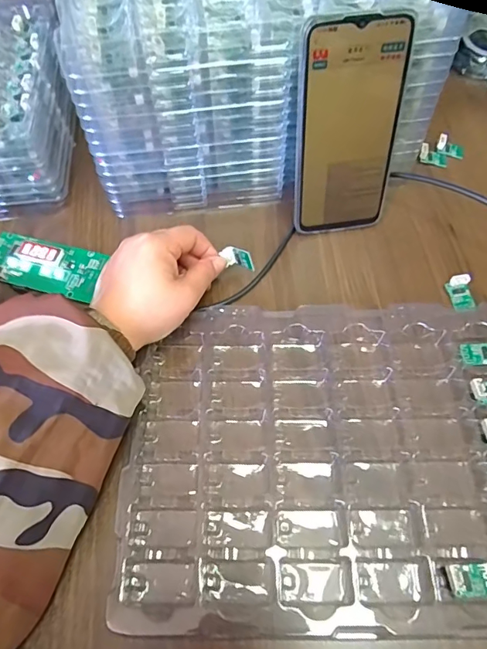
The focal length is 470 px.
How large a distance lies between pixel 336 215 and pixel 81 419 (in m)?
0.262

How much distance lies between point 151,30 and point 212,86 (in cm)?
5.5

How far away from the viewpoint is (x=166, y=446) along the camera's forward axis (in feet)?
1.067

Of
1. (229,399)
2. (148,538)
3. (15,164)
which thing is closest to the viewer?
(148,538)

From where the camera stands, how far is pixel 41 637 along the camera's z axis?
26.9 centimetres

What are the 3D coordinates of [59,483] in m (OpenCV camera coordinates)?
(-0.106, 0.091, 0.267)

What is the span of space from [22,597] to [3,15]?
0.490 meters

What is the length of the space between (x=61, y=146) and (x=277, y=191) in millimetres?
198

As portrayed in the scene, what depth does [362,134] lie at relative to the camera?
352 mm

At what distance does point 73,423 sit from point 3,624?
0.355ft

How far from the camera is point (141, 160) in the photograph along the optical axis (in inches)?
15.39

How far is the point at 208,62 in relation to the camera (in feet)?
1.073

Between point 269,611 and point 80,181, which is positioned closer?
point 269,611

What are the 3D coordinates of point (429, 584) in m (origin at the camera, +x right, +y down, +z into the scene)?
(0.107, 0.150, 0.272)

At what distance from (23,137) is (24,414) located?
24.4 cm

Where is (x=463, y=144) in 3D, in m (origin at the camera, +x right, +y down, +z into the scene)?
(0.215, -0.176, 0.462)

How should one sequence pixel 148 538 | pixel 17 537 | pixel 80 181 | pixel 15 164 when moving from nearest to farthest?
1. pixel 17 537
2. pixel 148 538
3. pixel 15 164
4. pixel 80 181

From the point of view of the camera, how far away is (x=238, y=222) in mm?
421

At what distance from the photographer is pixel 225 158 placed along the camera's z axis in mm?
399

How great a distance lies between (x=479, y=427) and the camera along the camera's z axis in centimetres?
32.4

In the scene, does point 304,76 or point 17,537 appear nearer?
point 17,537

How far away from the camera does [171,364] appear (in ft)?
1.166

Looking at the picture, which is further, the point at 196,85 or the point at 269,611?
the point at 196,85
